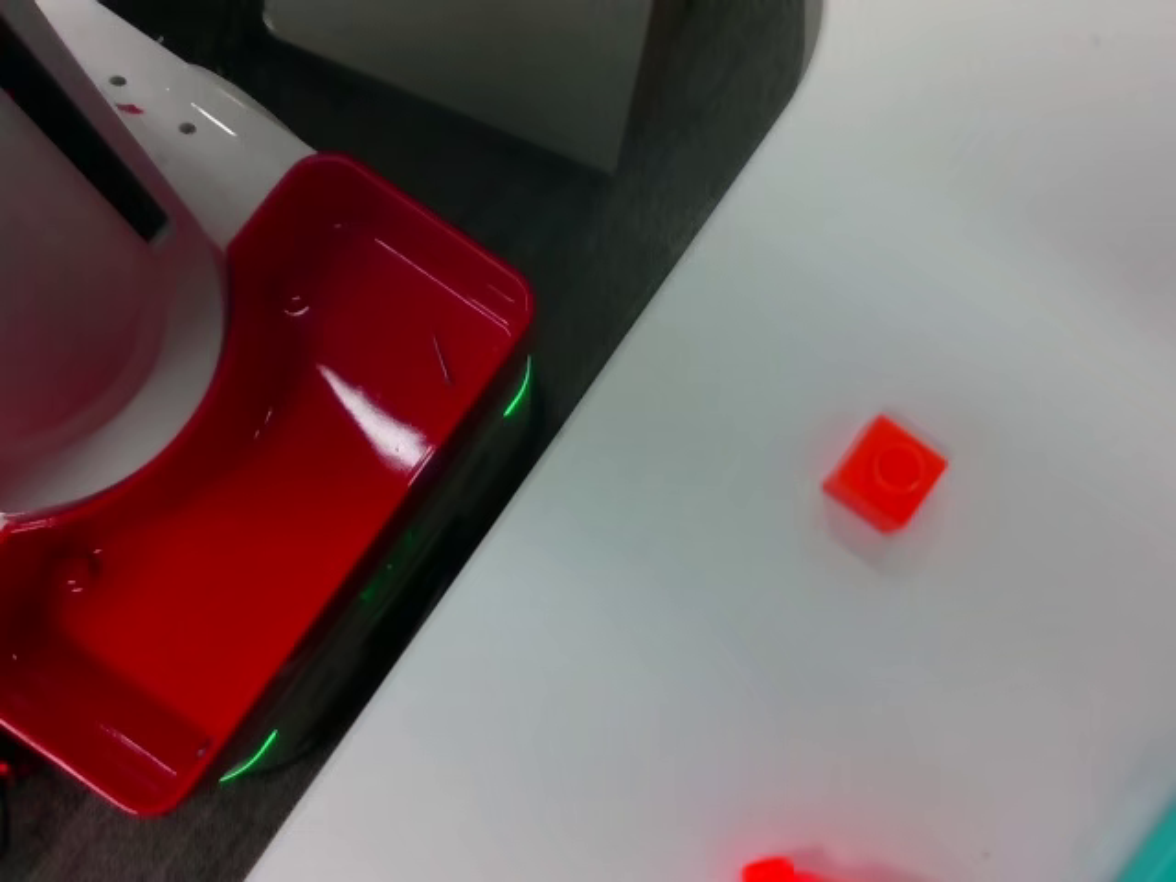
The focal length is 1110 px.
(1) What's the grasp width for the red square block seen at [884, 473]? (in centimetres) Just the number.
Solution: 1.6
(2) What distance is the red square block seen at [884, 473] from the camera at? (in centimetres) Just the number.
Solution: 20.1
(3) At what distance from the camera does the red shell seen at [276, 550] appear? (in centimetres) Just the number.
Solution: 71.8
